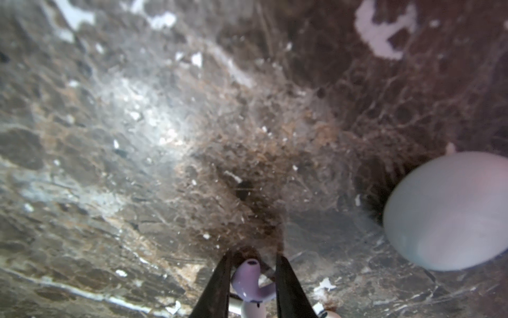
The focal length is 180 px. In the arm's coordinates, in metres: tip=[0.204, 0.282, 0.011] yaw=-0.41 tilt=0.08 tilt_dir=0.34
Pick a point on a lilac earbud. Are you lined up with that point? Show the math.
Lilac earbud: pixel (249, 277)
Going straight down, the gripper lands at: (252, 265)
Offset right in the picture: about -0.002 m
Offset up in the picture: about -0.002 m
Picture right, in the arm's axes = (cos(yaw), sin(yaw)) = (cos(-0.41), sin(-0.41)) = (0.917, -0.399)
Picture up, in the arm's axes = (-sin(yaw), cos(yaw)) = (0.399, 0.917)
Move = offset right * picture right + offset up * picture up = -0.002 * (0.917, -0.399) + (-0.002) * (0.399, 0.917) = (-0.003, -0.001) m
New position = tip + move = (0.204, 0.282) + (-0.003, -0.001) = (0.201, 0.281) m
Length of the move = sqrt((-0.003)^2 + (-0.001)^2) = 0.003 m
Lined up (within 0.02 m)? 0.003 < 0.02, so yes
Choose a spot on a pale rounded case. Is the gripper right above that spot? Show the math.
Pale rounded case: pixel (450, 212)
Going straight down, the gripper lands at: (252, 265)
Offset right in the picture: about 0.069 m
Offset up in the picture: about 0.045 m
Picture right, in the arm's axes = (cos(yaw), sin(yaw)) = (cos(-0.41), sin(-0.41)) = (0.917, -0.399)
Picture up, in the arm's axes = (-sin(yaw), cos(yaw)) = (0.399, 0.917)
Move = offset right * picture right + offset up * picture up = 0.069 * (0.917, -0.399) + 0.045 * (0.399, 0.917) = (0.081, 0.014) m
New position = tip + move = (0.204, 0.282) + (0.081, 0.014) = (0.285, 0.296) m
Length of the move = sqrt(0.081^2 + 0.014^2) = 0.082 m
Lined up (within 0.02 m)? 0.082 >= 0.02, so no
